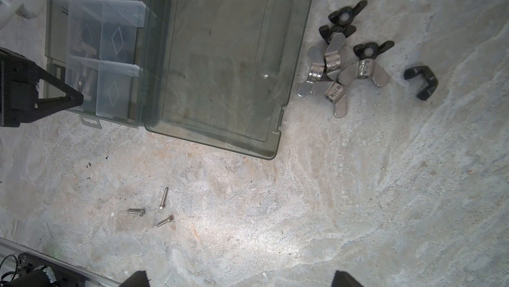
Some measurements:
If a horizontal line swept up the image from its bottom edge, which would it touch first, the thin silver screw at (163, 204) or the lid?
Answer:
the thin silver screw
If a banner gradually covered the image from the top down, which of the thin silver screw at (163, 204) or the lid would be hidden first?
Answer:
the lid
